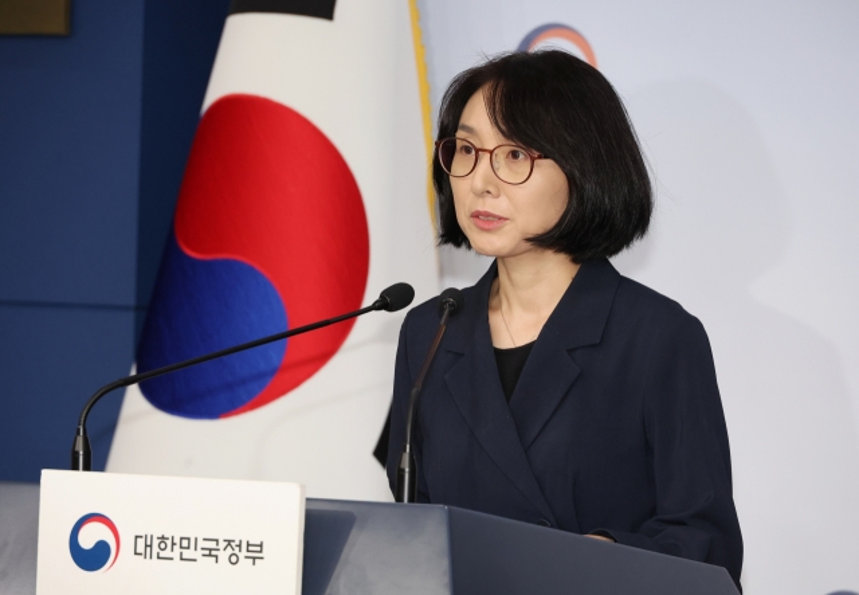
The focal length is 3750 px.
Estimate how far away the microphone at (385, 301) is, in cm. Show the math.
Edges: (70, 460), (412, 285)
Actual size across the view ≈ 40.6 cm
Size in the image = sqrt((412 - 70)^2 + (460 - 285)^2) = 384 px
Depth = focal length * actual size / size in the image = 3750 * 40.6 / 384 = 396.5 cm
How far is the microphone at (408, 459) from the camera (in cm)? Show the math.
Edges: (451, 288), (400, 502)
Actual size across the view ≈ 22.7 cm
Size in the image = sqrt((451 - 400)^2 + (502 - 288)^2) = 220 px
Depth = focal length * actual size / size in the image = 3750 * 22.7 / 220 = 386.9 cm
